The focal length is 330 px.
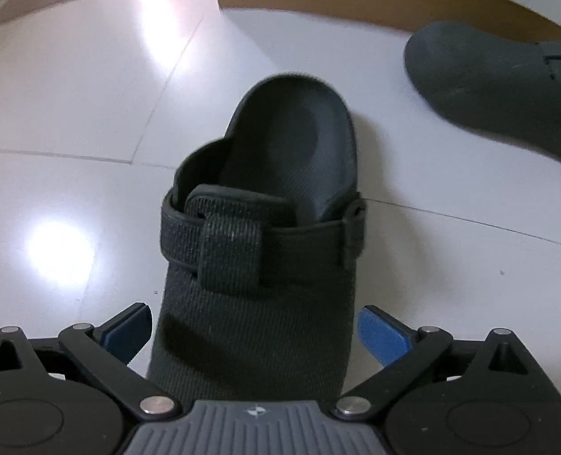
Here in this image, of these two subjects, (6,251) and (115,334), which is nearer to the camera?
(115,334)

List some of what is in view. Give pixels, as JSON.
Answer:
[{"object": "black strapped sandal", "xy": [261, 267]}]

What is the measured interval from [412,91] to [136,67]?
267mm

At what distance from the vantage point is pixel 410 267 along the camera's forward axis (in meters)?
0.21

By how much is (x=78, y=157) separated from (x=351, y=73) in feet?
0.83

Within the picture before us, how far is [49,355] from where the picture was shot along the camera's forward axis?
6.7 centimetres

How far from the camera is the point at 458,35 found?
0.21 metres

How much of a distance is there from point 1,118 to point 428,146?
1.519 ft

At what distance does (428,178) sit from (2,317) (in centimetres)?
36.6

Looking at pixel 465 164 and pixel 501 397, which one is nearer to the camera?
pixel 501 397

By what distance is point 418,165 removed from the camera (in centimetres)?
23.6

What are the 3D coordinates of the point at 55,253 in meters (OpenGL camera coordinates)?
(-0.177, -0.020, -0.220)

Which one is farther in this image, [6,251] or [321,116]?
[6,251]

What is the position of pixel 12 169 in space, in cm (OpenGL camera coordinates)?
(-27.1, 6.1, -25.3)

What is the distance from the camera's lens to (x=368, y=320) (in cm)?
11.8

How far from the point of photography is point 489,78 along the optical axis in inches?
8.12

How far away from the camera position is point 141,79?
0.918 feet

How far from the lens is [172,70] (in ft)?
0.92
